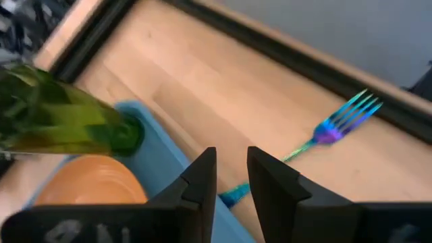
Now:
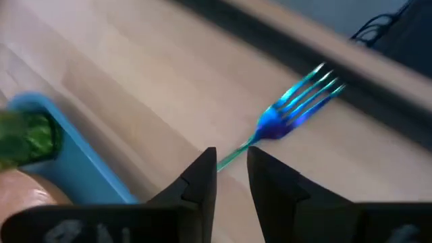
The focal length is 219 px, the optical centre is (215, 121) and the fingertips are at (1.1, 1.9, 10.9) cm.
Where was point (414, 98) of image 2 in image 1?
out of view
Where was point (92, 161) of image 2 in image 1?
[175, 156]
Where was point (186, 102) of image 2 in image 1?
[256, 116]
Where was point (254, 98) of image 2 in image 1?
[310, 115]
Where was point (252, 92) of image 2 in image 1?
[308, 110]
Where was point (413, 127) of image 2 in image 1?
out of view
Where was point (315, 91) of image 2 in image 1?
[358, 110]
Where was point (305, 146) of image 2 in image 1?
[352, 151]
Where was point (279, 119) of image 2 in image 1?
[329, 129]
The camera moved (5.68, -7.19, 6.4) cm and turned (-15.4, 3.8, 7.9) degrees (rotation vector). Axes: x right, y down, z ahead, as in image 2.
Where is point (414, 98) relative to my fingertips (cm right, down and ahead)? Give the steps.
Same point in image 1: out of view, so can't triangulate
Depth by eye ≈ 14.5 cm
Right of the camera ≈ 13.4 cm
Down from the camera ≈ -1.5 cm
Offset = (right, down, depth) - fingertips = (13.4, -1.5, 14.5) - (1.1, 1.9, 10.9) = (12.3, -3.4, 3.6) cm
Would closing now pinch that exact spot? no
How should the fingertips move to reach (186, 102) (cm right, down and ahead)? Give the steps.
Same point in image 1: (256, 116)
Lens distortion: small
Corrected for the turn = (256, 116) rotated by (15.4, -3.8, -7.9) degrees = (237, 51)
Disparity in x = 237 - 186 = 51 px
Pixels from centre = 237 - 215 = 22 px
Depth = (focal length × move right - pixels from centre × move ahead) / disparity = (219 × 5.68 - 22 × 6.4) / 51 = (1243.92 - 140.8) / 51 = 1103.12 / 51 = 21.6 cm
Right of the camera = (x - centre x) × depth / focal length = (186 - 215) × 21.6 / 219 = -2.9 cm
Down from the camera = (y - centre y) × depth / focal length = (102 - 121) × 21.6 / 219 = -1.9 cm
Offset = (right, down, depth) - fingertips = (-2.9, -1.9, 21.6) - (1.1, 1.9, 10.9) = (-4.0, -3.8, 10.7) cm
Would closing now pinch that exact spot? no
